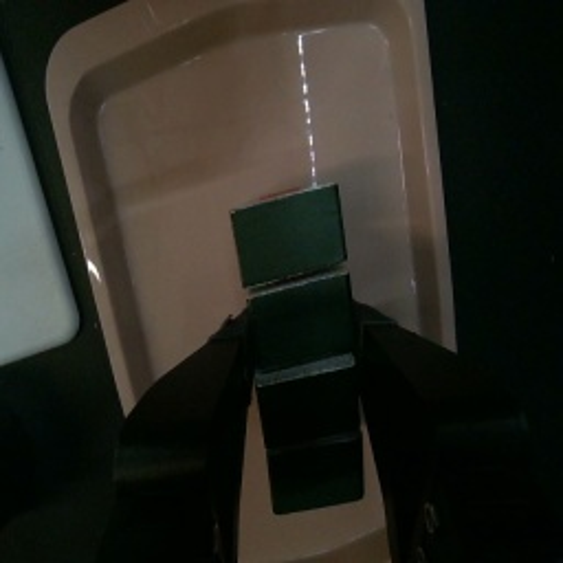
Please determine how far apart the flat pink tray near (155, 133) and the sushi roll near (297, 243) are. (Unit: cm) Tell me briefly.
I'd say 7.9 centimetres.

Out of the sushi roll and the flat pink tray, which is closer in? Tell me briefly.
Should be the sushi roll.

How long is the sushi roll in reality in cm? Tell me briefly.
Estimated 3.5 centimetres.

